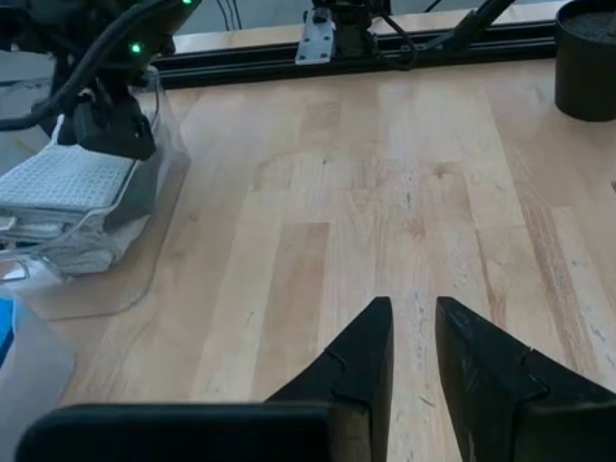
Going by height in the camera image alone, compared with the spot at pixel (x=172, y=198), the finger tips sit lower.
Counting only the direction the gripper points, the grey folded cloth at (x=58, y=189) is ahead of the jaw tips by 10 in.
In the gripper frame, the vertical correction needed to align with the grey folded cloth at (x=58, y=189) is 1 in down.
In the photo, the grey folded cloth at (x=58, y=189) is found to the left of the gripper.
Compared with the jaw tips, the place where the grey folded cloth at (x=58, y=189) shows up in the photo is higher.
